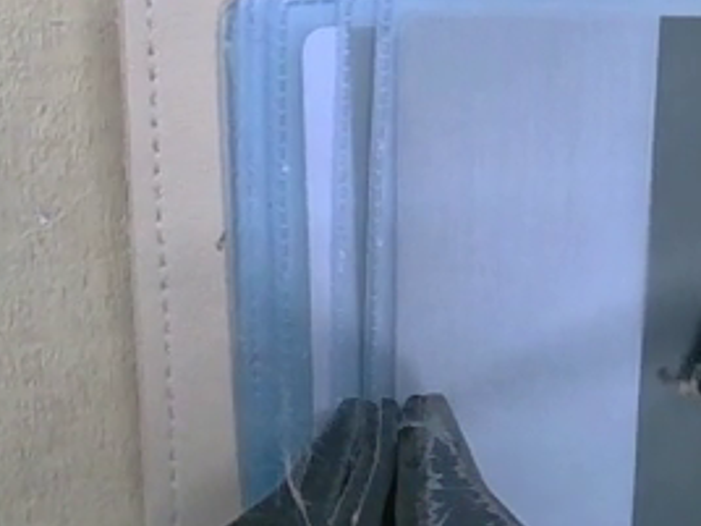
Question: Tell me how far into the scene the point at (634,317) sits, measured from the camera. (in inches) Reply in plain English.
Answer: The camera is 6.5 inches from the point at (634,317).

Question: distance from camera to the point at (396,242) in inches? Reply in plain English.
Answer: Its depth is about 6.1 inches.

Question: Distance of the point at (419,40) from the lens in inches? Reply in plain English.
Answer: 6.0 inches.

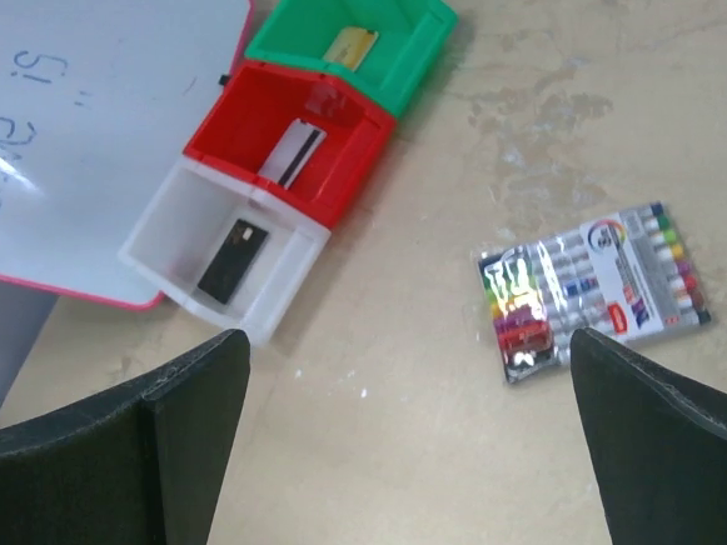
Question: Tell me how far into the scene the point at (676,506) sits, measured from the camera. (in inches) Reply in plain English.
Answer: The camera is 3.3 inches from the point at (676,506).

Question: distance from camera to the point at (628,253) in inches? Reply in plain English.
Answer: Its depth is about 14.6 inches.

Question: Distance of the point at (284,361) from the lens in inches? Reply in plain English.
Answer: 19.6 inches.

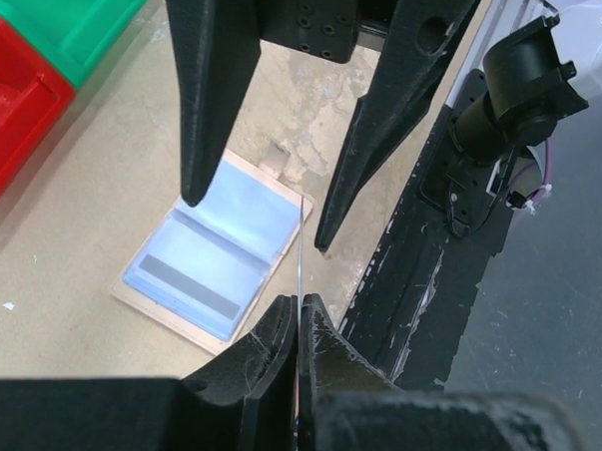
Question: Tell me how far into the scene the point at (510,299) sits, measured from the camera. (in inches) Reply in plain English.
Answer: The camera is 16.9 inches from the point at (510,299).

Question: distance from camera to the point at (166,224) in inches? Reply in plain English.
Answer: Its depth is about 14.4 inches.

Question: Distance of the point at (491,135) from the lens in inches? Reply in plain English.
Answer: 16.3 inches.

